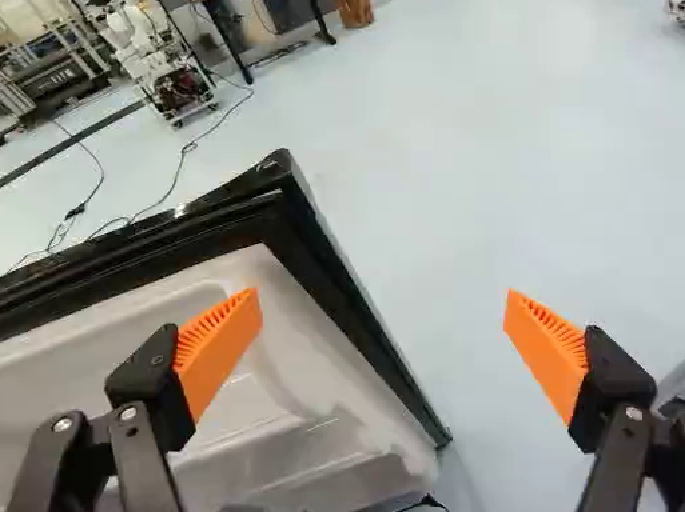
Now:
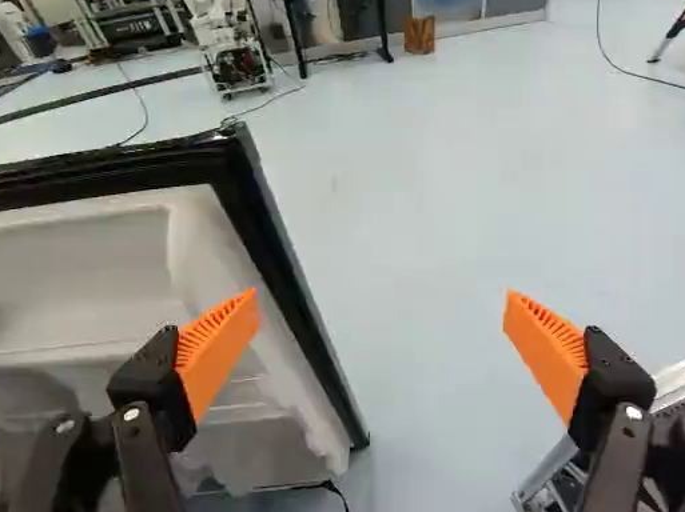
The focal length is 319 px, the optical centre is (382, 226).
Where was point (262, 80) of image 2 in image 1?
[209, 97]
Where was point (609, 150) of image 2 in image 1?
[580, 74]
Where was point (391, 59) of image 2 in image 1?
[334, 40]
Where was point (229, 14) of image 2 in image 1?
[152, 37]
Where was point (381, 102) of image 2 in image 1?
[338, 86]
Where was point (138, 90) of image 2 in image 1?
[82, 143]
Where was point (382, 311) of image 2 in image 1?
[413, 295]
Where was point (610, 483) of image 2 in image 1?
on the gripper
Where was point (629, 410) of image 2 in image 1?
on the gripper
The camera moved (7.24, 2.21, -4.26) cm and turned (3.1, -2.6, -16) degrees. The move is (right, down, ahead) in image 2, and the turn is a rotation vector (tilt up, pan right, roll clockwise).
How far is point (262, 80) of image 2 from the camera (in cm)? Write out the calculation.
Same point in image 1: (209, 97)
Lens distortion: small
With the camera's turn undone = (209, 97) rotated by (-3.1, 2.6, 16) degrees = (269, 80)
Disparity in x = 269 - 262 = 7 px, too small to triangulate
Depth by eye: about 284.6 cm
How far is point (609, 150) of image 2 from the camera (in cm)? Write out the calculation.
Same point in image 1: (580, 74)
Lens distortion: small
With the camera's turn undone = (580, 74) rotated by (-3.1, 2.6, 16) degrees = (629, 153)
Disparity in x = 629 - 609 = 20 px
Pixels from centre = 629 - 382 = 247 px
Depth = (focal length * move right - pixels from centre * move ahead) / disparity = (319 * 7.24 - 247 * (-4.26)) / 20 = (2309.56 - (-1052.22)) / 20 = 3361.78 / 20 = 168.1 cm
